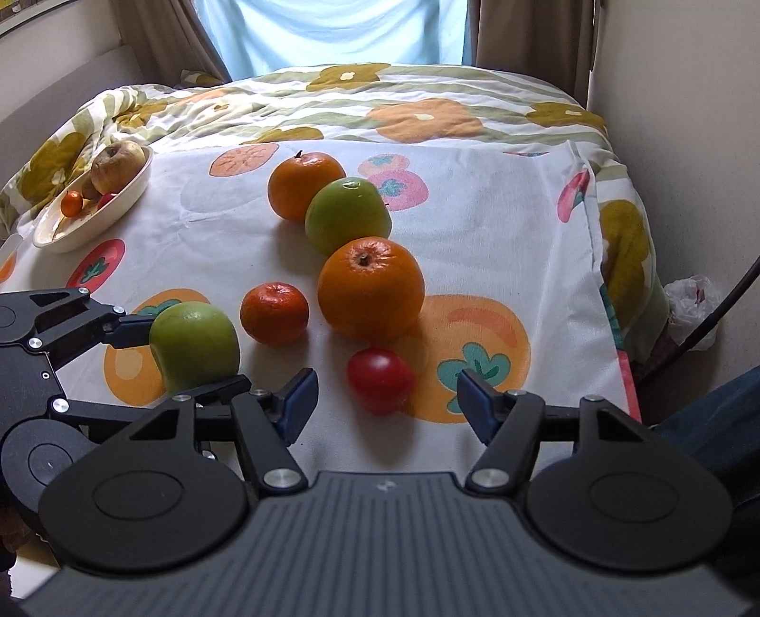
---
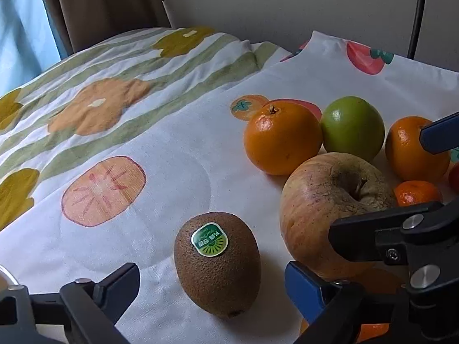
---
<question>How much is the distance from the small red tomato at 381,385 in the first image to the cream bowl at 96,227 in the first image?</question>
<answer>348 millimetres.</answer>
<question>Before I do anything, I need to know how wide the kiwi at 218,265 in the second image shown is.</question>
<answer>47 millimetres.</answer>
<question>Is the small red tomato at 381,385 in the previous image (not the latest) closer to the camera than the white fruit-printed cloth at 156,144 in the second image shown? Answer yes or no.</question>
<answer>Yes.</answer>
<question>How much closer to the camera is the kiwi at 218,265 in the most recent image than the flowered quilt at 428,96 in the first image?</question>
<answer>747 millimetres.</answer>
